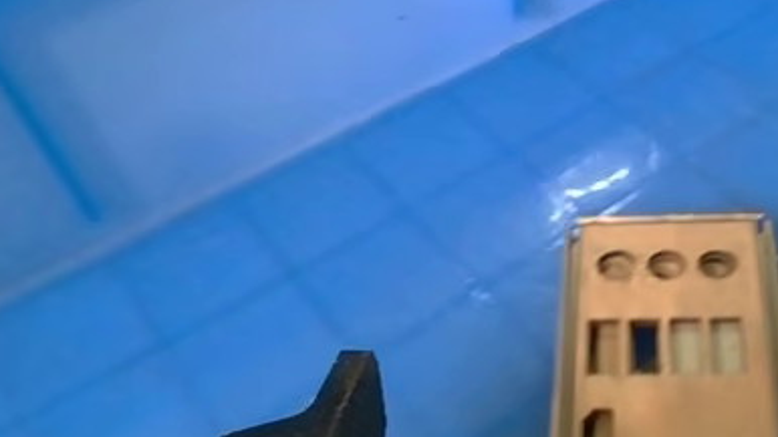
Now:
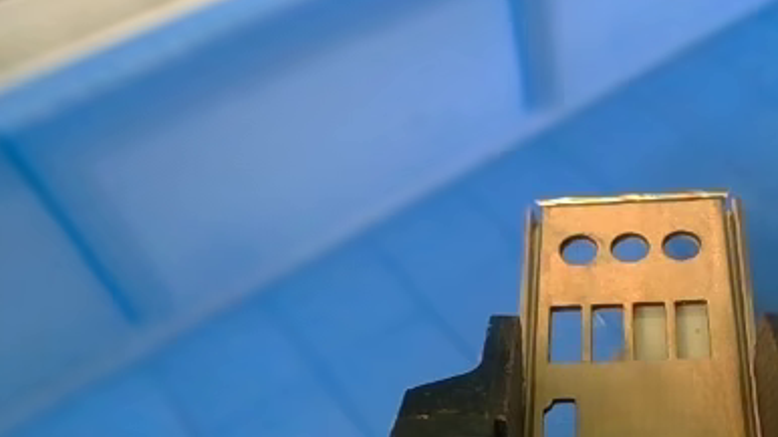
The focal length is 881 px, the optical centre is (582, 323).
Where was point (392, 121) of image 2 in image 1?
[373, 20]
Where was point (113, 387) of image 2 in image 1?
[73, 294]
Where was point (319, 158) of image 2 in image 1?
[295, 54]
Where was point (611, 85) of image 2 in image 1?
[605, 1]
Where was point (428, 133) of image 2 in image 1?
[412, 37]
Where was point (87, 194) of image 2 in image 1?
[43, 73]
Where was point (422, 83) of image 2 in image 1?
out of view
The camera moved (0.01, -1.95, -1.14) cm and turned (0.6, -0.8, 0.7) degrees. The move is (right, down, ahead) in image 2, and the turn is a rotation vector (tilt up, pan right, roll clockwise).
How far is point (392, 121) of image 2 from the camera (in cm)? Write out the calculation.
Match in image 1: (373, 20)
Lens distortion: small
Without the rotation = (373, 20) rotated by (-0.6, 0.8, -0.7) degrees = (383, 34)
Parallax in y = 34 - 121 = -87 px
Pixels from centre = 34 - 323 = -289 px
Depth = (focal length * move down - pixels from centre * move ahead) / parallax = (881 * (-1.95) - (-289) * (-1.14)) / (-87) = (-1717.95 - 329.46) / (-87) = -2047.41 / (-87) = 23.5 cm
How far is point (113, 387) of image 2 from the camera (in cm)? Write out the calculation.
Match in image 1: (73, 294)
Lens distortion: small
Without the rotation = (73, 294) rotated by (-0.6, 0.8, -0.7) degrees = (89, 310)
Parallax in y = 310 - 387 = -77 px
Pixels from centre = 310 - 323 = -13 px
Depth = (focal length * move down - pixels from centre * move ahead) / parallax = (881 * (-1.95) - (-13) * (-1.14)) / (-77) = (-1717.95 - 14.82) / (-77) = -1732.77 / (-77) = 22.5 cm
